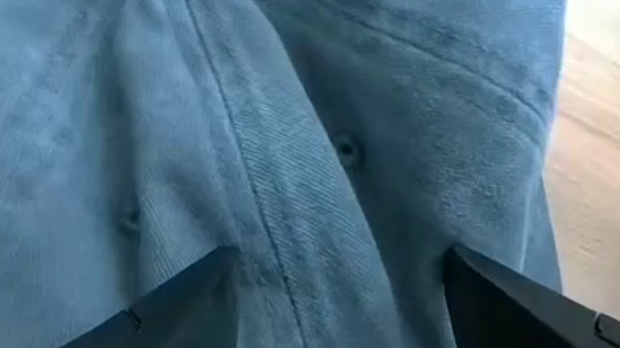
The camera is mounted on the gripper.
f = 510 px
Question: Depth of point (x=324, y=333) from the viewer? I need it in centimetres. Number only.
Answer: 10.7

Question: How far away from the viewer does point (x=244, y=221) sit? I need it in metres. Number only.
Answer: 0.107

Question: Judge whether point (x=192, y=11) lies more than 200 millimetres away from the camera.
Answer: no

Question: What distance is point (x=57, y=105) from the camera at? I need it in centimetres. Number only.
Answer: 11.3

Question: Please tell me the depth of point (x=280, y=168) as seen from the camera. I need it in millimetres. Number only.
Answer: 108

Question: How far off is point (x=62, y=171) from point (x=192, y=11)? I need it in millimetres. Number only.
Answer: 47

